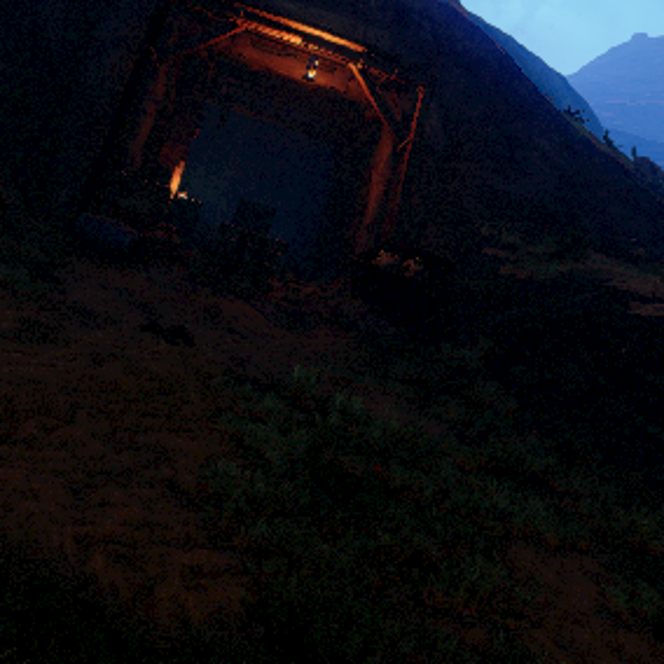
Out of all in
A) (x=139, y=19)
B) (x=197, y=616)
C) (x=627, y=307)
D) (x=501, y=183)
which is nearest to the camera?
(x=197, y=616)

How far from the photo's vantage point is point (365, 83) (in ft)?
44.5

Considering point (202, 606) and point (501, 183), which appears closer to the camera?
point (202, 606)

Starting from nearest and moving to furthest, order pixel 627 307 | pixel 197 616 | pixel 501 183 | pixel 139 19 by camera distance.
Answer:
1. pixel 197 616
2. pixel 627 307
3. pixel 139 19
4. pixel 501 183

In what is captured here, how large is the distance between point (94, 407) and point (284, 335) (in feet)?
19.1

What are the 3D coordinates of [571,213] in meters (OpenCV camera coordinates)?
(5.14, -2.52, 16.31)

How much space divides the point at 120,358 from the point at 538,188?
1194 centimetres

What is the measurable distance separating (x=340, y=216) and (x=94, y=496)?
48.5 ft

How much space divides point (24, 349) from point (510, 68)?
1498 cm

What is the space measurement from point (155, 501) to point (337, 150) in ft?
47.0

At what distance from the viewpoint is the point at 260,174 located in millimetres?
29223

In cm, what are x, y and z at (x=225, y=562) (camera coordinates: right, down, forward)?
(-54, 117, 373)

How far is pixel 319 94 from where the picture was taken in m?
18.2

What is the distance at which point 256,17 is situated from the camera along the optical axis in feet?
42.6

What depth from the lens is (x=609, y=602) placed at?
15.8ft

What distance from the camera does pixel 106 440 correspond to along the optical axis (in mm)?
4914

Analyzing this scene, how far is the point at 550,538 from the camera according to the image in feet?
18.3

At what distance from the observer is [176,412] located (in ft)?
19.5

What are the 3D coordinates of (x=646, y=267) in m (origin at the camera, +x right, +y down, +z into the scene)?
(6.28, -1.27, 15.15)

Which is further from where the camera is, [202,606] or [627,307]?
[627,307]

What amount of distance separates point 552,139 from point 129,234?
10.3m

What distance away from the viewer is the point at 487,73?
17.6 metres
